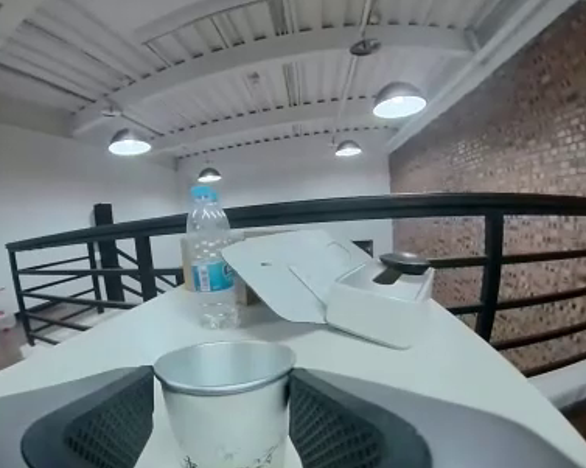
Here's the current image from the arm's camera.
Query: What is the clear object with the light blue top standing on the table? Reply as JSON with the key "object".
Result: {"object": "plastic bottle"}
Query: Compute the depth of the point at (348, 145) in camera coordinates.
Result: 4.50 m
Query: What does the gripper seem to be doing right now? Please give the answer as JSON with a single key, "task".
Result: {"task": "gripping or holding a cup"}
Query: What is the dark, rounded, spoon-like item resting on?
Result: The open white box
Query: What's the distance to the cup at pixel (226, 439) from the camera position?
Result: 0.07 m
